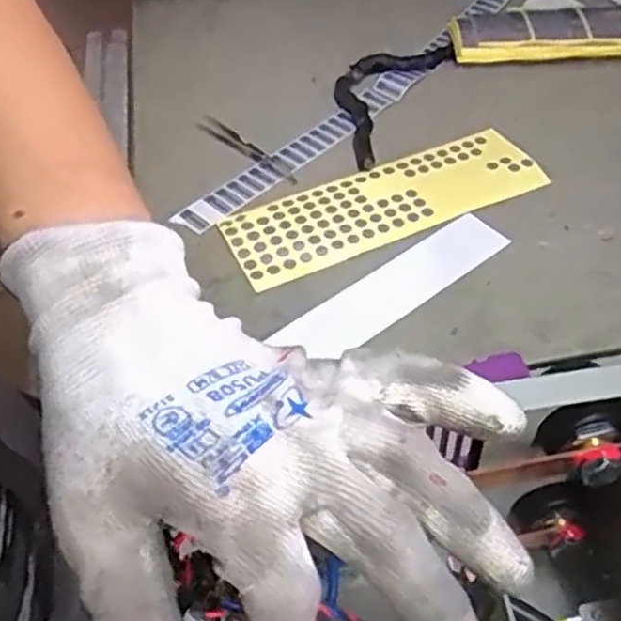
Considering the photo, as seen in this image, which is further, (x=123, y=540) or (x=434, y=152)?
(x=434, y=152)

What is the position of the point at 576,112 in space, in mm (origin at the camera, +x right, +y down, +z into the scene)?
(241, -180, 662)

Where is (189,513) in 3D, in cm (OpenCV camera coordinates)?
(-3.3, 5.6, 21.0)

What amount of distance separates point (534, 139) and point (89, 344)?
500 mm

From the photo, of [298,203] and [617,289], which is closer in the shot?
[617,289]

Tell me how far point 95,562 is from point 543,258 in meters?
0.41

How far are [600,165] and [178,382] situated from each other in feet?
1.64

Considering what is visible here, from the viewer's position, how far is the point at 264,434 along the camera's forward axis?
0.22 m

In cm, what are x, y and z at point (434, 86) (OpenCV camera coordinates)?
(11.5, -20.7, 68.4)

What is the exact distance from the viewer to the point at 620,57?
0.70 m

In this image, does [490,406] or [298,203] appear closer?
[490,406]

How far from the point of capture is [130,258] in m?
0.26

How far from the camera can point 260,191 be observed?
0.61 metres

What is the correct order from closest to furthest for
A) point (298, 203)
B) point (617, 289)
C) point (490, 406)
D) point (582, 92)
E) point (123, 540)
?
point (123, 540), point (490, 406), point (617, 289), point (298, 203), point (582, 92)

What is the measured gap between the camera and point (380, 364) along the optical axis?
9.88 inches

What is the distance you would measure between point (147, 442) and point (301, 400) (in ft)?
0.15

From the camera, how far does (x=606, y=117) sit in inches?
25.55

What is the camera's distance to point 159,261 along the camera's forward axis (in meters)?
0.26

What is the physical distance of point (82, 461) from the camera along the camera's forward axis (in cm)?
22.5

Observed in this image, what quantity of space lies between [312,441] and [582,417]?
0.14 metres

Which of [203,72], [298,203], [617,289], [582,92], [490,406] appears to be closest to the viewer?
[490,406]

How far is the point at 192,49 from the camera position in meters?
0.79

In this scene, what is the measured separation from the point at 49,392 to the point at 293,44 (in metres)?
0.57
